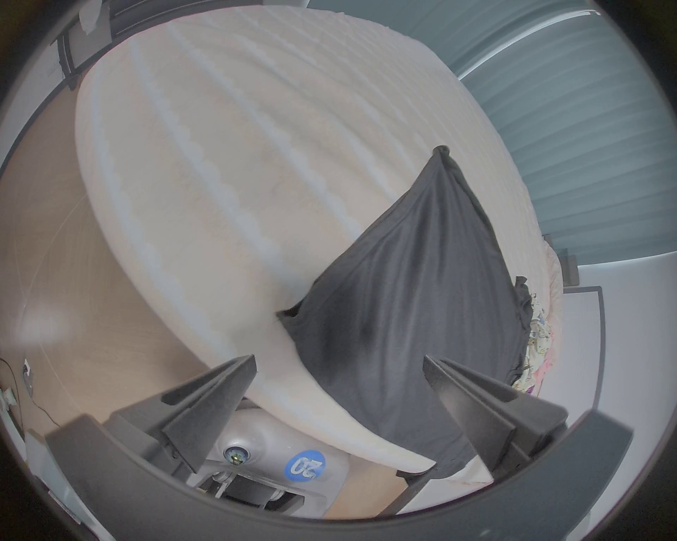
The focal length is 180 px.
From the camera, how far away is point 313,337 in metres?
0.142

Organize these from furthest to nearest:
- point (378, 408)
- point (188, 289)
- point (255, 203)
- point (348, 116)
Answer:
point (348, 116)
point (378, 408)
point (255, 203)
point (188, 289)

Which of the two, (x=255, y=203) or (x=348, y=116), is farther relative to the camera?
(x=348, y=116)

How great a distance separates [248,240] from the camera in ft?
0.438

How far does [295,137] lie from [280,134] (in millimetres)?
16

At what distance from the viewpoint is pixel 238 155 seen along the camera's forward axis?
0.133 m

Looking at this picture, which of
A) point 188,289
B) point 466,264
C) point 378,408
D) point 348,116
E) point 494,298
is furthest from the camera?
point 494,298

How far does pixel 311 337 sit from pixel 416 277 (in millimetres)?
128

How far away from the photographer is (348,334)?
15.4cm

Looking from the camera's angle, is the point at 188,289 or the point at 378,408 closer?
the point at 188,289

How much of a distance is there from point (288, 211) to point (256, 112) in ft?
0.393

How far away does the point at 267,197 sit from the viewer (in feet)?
0.466

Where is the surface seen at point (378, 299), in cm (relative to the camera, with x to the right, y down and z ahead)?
(3.8, 2.7, 17.0)

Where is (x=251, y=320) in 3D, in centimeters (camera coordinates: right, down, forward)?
(-6.5, 3.8, 12.9)

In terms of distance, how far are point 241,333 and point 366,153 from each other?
8.86 inches

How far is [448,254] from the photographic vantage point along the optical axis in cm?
23.0

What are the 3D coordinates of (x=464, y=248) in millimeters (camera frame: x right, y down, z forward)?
(200, -35, 253)

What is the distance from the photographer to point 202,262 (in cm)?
11.7

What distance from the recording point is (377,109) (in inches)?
8.50

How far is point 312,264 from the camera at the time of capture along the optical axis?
15.4 centimetres

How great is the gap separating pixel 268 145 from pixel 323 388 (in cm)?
22.6

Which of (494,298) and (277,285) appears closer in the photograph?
(277,285)

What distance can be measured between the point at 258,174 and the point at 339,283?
4.69 inches
